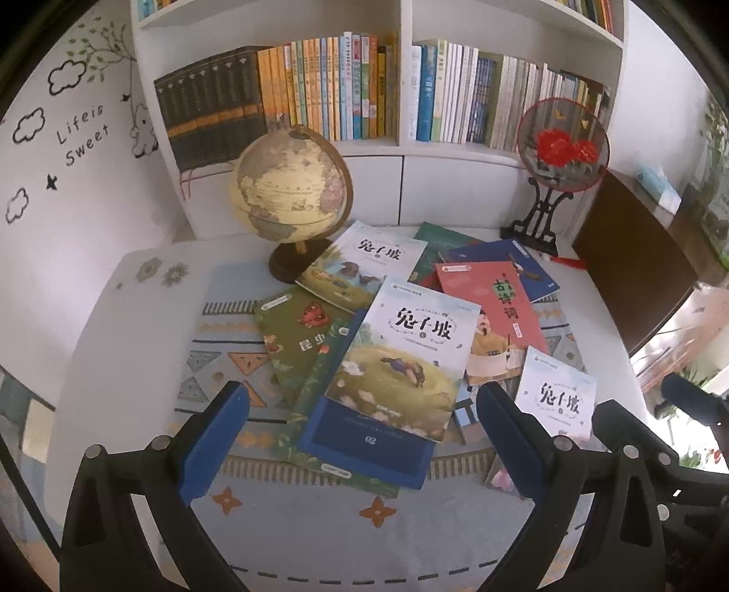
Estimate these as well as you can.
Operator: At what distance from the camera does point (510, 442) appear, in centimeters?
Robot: Depth: 8 centimeters.
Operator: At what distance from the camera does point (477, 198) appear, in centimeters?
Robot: Depth: 56 centimeters.
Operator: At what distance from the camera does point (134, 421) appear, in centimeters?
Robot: Depth: 33 centimeters.
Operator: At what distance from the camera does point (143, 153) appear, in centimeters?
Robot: Depth: 126 centimeters.
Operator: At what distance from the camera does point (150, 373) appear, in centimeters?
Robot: Depth: 39 centimeters.
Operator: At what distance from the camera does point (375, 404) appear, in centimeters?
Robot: Depth: 34 centimeters.
